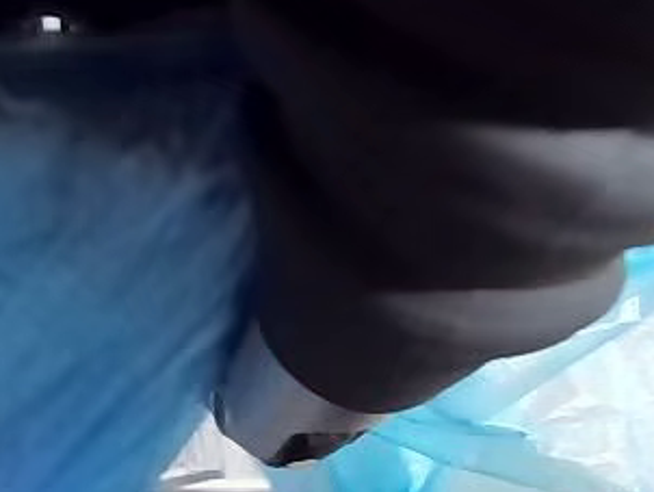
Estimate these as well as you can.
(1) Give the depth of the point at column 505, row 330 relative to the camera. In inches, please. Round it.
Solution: About 3 inches
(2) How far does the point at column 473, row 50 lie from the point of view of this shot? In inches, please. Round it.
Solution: About 2 inches
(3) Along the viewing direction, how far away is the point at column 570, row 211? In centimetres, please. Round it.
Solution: About 7 centimetres
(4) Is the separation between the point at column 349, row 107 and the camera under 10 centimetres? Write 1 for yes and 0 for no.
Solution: 1
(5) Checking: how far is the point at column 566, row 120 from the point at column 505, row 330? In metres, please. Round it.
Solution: About 0.03 metres
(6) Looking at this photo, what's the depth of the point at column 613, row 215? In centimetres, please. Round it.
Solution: About 7 centimetres
